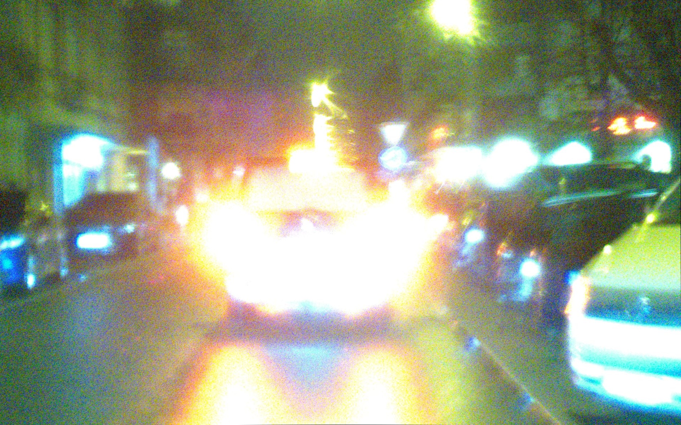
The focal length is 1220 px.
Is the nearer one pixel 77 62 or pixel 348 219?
pixel 348 219

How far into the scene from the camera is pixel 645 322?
711 centimetres

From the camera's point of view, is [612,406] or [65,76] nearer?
[612,406]

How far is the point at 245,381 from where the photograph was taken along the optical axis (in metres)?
9.97

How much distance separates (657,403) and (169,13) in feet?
217

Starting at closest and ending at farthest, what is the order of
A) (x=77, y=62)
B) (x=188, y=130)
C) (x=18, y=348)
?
(x=18, y=348)
(x=77, y=62)
(x=188, y=130)

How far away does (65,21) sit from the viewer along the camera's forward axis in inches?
1456

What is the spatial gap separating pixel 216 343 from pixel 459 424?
16.4 ft

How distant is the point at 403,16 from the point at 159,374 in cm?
2801

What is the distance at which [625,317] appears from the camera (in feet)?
23.7

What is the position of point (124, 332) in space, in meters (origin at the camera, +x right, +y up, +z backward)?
(-2.28, -1.32, -12.97)

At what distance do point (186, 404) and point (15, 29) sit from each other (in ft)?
82.0

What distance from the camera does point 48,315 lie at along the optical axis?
14.7m

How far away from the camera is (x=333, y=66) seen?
37.4 m

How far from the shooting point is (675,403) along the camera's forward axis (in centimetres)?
684

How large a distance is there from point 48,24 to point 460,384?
1054 inches

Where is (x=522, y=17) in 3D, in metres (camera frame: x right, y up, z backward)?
(9.98, 10.26, -65.61)

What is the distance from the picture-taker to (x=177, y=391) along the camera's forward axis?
30.8 ft

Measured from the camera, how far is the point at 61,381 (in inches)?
381

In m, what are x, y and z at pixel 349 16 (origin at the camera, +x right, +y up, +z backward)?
(0.33, 5.85, -37.30)

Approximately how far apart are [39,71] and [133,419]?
86.7 feet

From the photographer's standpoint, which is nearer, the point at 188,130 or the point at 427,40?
the point at 427,40

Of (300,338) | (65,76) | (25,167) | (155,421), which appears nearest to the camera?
(155,421)
